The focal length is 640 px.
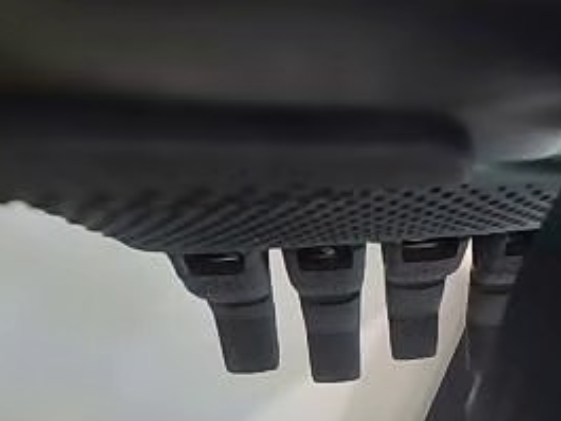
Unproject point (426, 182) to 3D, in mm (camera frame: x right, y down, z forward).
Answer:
(16, -3, 70)

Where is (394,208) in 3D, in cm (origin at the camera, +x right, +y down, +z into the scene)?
(1.4, 0.0, 7.9)

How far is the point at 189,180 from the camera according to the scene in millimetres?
69

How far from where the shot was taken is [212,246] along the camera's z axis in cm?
9.5

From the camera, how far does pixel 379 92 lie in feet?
0.185

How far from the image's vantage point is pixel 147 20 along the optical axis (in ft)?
0.178

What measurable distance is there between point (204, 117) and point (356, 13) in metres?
0.017

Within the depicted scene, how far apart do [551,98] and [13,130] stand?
0.047 metres

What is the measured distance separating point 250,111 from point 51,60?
0.016 meters

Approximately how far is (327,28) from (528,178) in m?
0.034

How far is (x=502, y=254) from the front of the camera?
0.111 m

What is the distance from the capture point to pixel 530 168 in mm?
70

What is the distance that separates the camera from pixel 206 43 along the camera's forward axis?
0.055m

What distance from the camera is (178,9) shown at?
5.3 cm

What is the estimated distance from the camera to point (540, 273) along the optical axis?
6.2 centimetres

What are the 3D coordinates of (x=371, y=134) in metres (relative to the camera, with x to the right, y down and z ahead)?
(0.008, -0.007, 0.060)

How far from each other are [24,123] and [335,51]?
2.8cm
